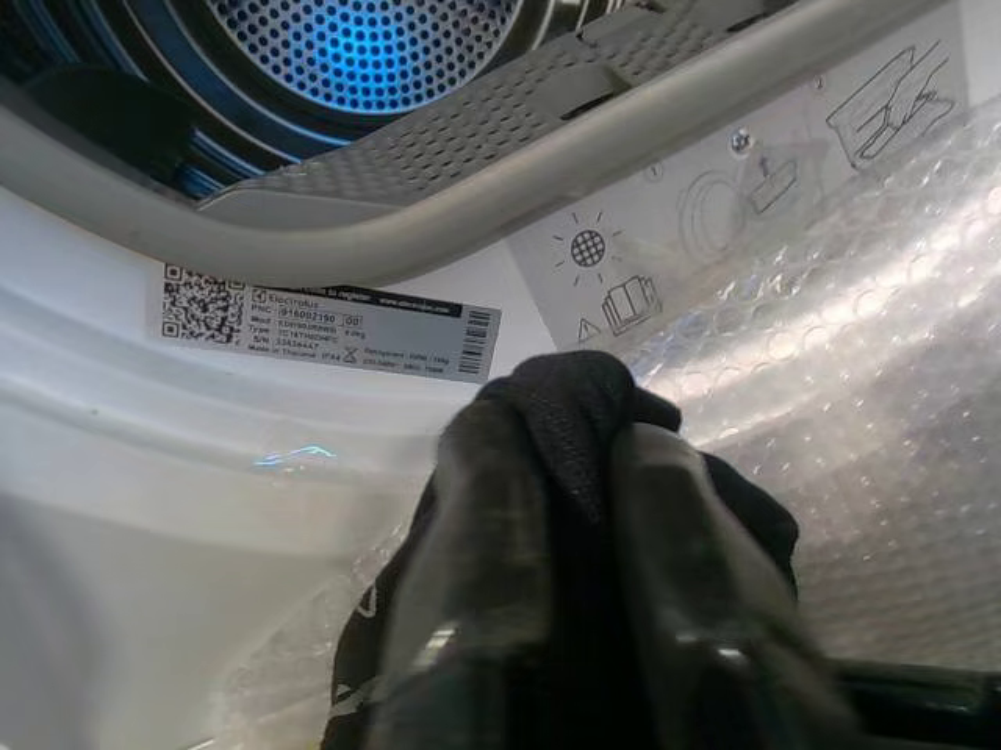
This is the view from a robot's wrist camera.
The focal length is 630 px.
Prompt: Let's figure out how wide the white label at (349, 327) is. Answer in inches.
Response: 0.8

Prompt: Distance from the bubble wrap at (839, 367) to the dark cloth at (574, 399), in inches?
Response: 4.5

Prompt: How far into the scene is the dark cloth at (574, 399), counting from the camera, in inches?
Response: 3.5

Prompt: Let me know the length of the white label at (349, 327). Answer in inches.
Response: 3.4

